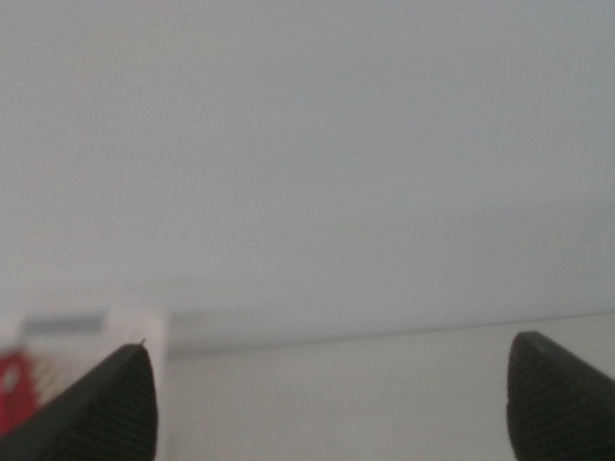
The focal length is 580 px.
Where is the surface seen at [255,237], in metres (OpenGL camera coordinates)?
(-0.055, -0.008, -0.617)

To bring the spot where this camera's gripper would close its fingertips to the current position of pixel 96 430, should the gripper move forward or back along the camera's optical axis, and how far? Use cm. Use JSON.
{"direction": "back", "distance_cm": 2.9}

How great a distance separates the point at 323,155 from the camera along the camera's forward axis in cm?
57.7

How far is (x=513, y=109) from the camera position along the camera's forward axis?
1.913 feet

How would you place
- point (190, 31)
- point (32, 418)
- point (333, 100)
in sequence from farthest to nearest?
point (333, 100) → point (190, 31) → point (32, 418)

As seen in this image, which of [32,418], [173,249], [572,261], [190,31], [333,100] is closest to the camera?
[32,418]

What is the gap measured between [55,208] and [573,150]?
53.4 cm

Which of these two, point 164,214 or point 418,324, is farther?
point 418,324

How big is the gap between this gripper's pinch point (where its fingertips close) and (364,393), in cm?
54.7

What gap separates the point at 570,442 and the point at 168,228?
53.6cm

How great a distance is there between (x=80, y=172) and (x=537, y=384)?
1.697 ft

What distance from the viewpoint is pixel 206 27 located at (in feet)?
1.628

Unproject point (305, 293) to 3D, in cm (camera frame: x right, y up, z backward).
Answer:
(-0.2, -7.4, -67.2)

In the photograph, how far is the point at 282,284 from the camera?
2.162ft

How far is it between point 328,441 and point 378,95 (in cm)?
34.8

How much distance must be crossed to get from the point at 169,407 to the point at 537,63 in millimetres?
516

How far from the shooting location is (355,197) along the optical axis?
0.610 metres

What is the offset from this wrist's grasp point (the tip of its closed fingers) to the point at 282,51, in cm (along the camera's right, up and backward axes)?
(-2.8, 18.8, -39.8)

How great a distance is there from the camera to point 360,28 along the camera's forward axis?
0.516 m

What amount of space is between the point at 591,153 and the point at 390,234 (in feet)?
0.770

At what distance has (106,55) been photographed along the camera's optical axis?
1.629ft

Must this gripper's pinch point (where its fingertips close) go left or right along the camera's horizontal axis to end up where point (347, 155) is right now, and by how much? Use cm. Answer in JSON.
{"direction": "right", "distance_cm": 3.4}

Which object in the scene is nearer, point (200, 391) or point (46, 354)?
point (46, 354)

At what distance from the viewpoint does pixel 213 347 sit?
2.286 feet

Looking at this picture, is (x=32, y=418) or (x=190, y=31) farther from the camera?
(x=190, y=31)

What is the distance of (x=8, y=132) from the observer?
51.8 centimetres

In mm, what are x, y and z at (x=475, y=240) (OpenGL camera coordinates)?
(195, -11, -668)
